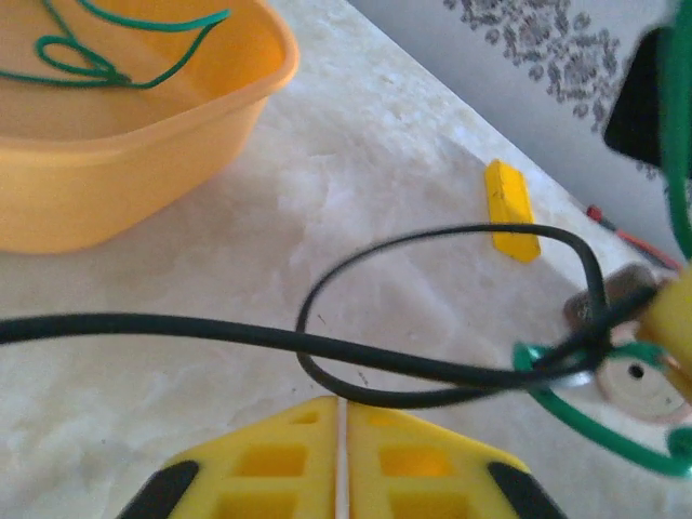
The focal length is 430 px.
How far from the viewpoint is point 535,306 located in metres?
0.277

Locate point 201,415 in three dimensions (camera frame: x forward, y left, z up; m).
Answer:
(0.149, 0.048, -0.054)

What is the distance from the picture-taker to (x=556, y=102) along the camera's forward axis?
440 millimetres

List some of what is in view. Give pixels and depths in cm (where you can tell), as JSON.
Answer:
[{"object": "orange tray", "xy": [130, 184], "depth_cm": 13.9}, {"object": "black cable", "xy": [195, 329]}]

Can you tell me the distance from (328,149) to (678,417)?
0.246 meters

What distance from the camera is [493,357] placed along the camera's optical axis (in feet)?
0.761

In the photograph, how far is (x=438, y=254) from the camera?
26.2 cm

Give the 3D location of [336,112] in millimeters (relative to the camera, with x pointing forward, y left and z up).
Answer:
(302, 1, 107)

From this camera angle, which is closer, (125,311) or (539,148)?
(125,311)

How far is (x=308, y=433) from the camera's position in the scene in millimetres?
74

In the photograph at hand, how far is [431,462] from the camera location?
7.1 cm

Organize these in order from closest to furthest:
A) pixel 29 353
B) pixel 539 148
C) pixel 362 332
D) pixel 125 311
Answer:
1. pixel 29 353
2. pixel 125 311
3. pixel 362 332
4. pixel 539 148

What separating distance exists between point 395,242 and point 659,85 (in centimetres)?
13.9

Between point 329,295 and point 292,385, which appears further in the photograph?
point 329,295

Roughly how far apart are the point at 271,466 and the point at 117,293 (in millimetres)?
116

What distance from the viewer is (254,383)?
16.4cm

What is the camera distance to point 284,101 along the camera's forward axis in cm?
28.2

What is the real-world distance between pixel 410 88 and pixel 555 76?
0.167m
